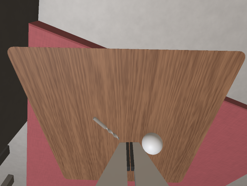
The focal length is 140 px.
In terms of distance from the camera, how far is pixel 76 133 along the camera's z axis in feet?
1.01

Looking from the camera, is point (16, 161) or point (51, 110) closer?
point (51, 110)

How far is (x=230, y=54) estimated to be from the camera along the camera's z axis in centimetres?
20.4

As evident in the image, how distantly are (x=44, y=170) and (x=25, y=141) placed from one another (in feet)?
4.68

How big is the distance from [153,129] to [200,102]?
0.11 m

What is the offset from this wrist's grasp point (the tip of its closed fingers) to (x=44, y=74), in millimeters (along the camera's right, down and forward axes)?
(-136, -77, 103)

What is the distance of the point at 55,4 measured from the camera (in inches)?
31.41

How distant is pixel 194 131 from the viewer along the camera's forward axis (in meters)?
0.30

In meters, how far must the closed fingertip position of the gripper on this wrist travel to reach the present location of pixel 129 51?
0.13

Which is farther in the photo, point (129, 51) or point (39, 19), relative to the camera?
point (39, 19)

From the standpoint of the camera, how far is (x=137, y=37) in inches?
34.88

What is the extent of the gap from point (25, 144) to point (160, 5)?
6.031 feet

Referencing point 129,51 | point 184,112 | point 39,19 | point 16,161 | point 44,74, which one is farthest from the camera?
point 16,161

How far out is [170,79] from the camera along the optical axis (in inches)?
9.00

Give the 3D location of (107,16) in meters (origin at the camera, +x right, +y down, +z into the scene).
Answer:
(-0.093, -0.451, 0.825)

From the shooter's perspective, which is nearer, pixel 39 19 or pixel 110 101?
pixel 110 101

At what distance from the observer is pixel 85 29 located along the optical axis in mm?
868

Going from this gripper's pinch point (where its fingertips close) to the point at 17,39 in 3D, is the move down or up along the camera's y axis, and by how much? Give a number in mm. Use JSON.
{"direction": "up", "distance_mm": 323}

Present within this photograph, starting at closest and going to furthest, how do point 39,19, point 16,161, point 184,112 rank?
point 184,112 → point 39,19 → point 16,161

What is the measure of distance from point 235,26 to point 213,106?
0.88 metres

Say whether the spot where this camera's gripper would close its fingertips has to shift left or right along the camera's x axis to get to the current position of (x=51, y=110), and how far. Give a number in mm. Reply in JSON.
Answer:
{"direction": "left", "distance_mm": 147}

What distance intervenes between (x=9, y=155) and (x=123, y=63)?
2.15m

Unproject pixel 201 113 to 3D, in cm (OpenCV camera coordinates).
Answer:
(15.0, 3.8, 26.7)

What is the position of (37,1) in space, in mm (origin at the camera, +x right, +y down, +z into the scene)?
(-481, -507, 775)

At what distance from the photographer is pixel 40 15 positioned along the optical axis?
82.9cm

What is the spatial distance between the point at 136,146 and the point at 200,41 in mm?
983

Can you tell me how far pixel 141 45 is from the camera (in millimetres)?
913
